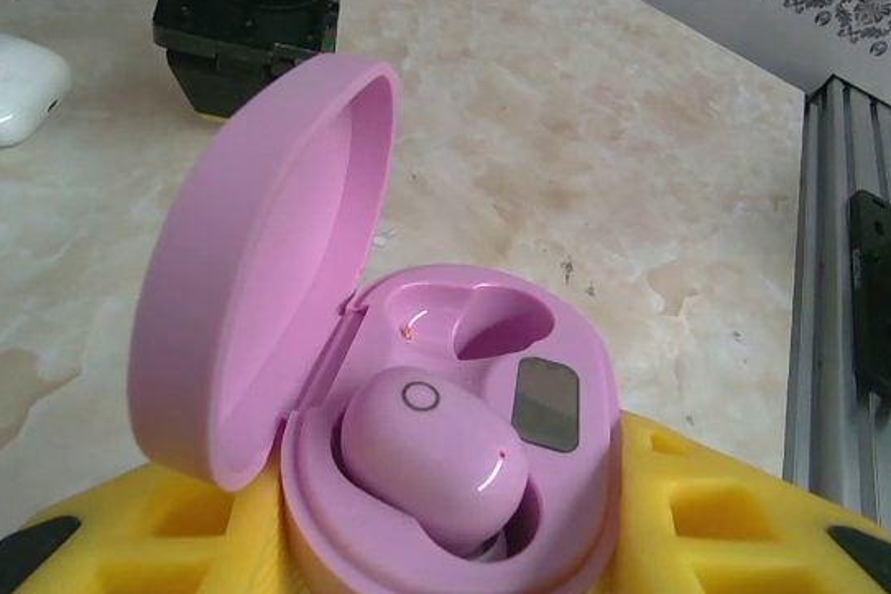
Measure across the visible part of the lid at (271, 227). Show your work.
Real size ≈ 4.7 cm
Endpoints: (171, 465), (344, 56)
Size in pixels = √((344 - 171)² + (465 - 56)²) = 444 px
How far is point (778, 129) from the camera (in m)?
0.530
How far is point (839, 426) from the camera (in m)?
0.326
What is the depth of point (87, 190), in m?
0.275
